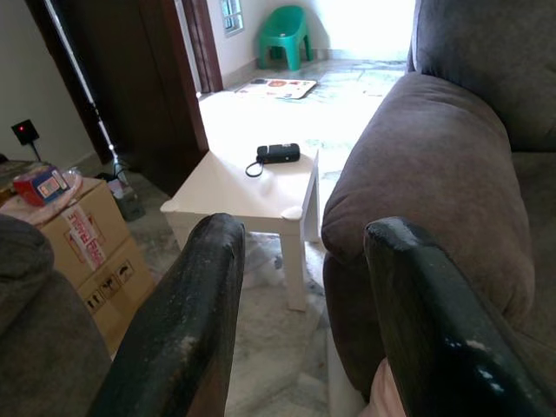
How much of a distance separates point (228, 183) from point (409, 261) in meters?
0.87

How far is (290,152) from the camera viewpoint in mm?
979

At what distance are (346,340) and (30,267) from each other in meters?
0.50

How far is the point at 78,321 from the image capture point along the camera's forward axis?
0.60m

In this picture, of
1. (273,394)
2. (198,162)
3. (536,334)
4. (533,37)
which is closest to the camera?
(536,334)

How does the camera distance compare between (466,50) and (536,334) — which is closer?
(536,334)

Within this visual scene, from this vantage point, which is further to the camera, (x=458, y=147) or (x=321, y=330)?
(x=321, y=330)

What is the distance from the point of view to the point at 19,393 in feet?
1.72

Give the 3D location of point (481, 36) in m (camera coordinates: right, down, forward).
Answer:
(0.423, -0.348, 0.721)

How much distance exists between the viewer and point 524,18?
0.69 meters

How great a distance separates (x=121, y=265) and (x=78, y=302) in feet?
1.13

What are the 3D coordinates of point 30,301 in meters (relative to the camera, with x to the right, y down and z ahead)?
(-0.356, 0.139, 0.503)

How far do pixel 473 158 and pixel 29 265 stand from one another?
2.117 feet

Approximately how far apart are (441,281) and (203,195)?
0.86 m

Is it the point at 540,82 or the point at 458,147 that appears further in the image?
the point at 540,82

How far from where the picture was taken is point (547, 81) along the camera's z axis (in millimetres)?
701

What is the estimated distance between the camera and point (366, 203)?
43.9cm

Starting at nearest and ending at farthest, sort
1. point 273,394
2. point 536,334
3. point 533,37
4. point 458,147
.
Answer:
point 536,334 < point 458,147 < point 533,37 < point 273,394

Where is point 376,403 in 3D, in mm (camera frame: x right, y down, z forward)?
(155, 312, 546)

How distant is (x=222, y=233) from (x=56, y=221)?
2.729 ft

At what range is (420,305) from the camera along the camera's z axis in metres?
0.07

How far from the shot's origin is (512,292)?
1.300 ft

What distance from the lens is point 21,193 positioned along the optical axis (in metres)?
0.78
